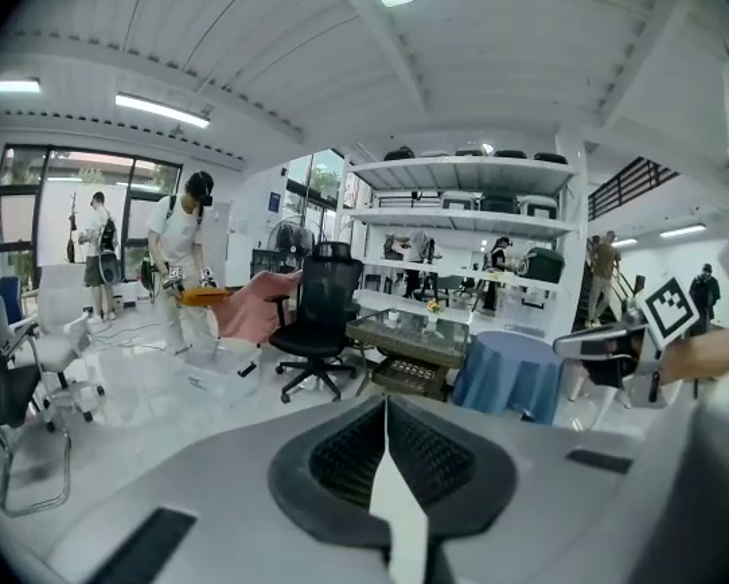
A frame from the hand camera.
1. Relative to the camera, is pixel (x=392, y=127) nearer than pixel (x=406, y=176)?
No.
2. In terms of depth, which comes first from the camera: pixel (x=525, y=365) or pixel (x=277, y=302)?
Pixel (x=525, y=365).
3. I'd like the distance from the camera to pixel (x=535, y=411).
0.68 m.
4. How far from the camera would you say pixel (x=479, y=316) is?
1.58 m.
